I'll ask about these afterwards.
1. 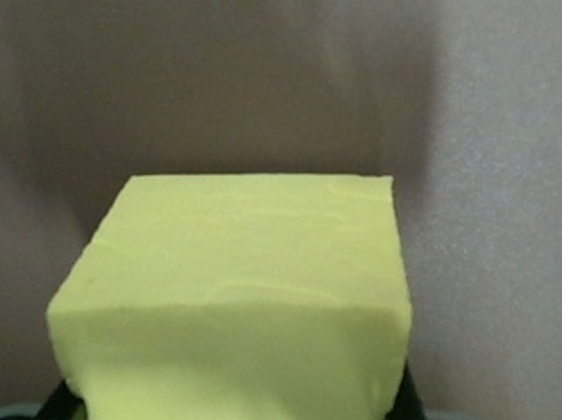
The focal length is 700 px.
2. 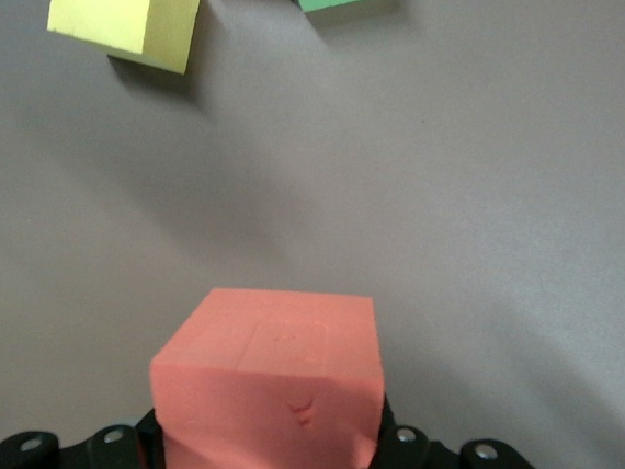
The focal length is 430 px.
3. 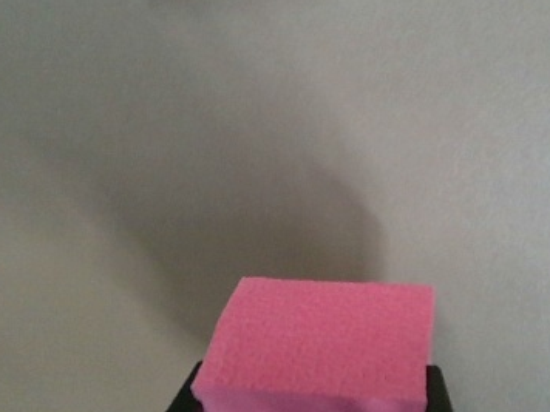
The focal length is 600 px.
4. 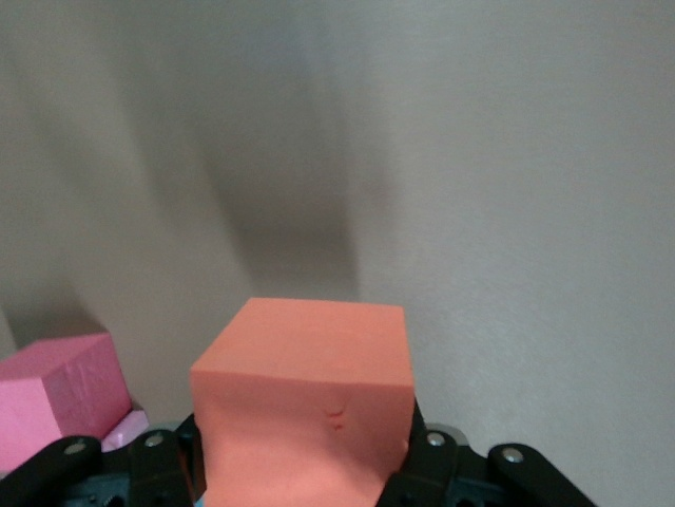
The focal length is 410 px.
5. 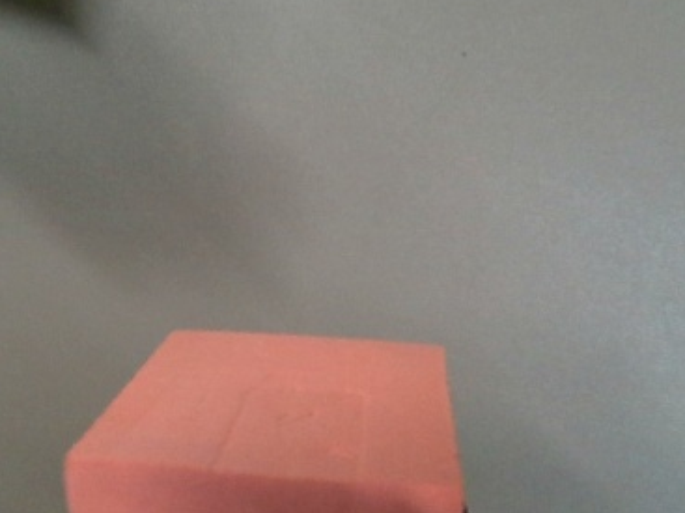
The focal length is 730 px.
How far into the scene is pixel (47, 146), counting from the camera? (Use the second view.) about 33.4 cm
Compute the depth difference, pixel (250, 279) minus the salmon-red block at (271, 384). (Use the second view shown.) about 22.4 cm
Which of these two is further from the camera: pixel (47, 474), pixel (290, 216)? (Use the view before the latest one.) pixel (290, 216)
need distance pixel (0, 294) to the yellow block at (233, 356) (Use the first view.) about 10.2 cm
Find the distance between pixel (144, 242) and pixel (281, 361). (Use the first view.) about 3.7 cm
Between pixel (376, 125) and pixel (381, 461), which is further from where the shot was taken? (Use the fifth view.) pixel (376, 125)
